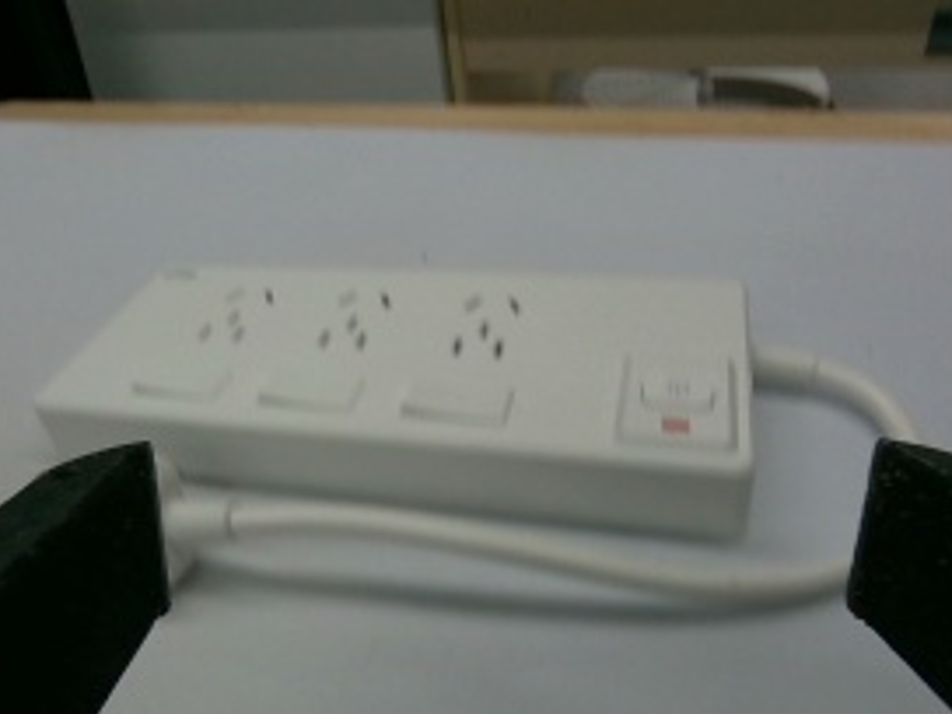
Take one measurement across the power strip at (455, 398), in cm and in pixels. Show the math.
Real size ≈ 20.9 cm
Endpoints: (51, 384), (747, 409)
Size in pixels = √((747 − 51)² + (409 − 384)²) = 696 px
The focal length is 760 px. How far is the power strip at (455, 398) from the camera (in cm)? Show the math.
Depth = focal length × real size / size in pixels = 760 × 20.9 / 696 = 22.8 cm
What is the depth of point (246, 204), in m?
0.388
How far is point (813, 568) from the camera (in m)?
0.177
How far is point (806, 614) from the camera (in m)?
0.174
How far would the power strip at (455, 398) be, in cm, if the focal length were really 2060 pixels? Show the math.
Depth = focal length × real size / size in pixels = 2060 × 20.9 / 696 = 61.9 cm
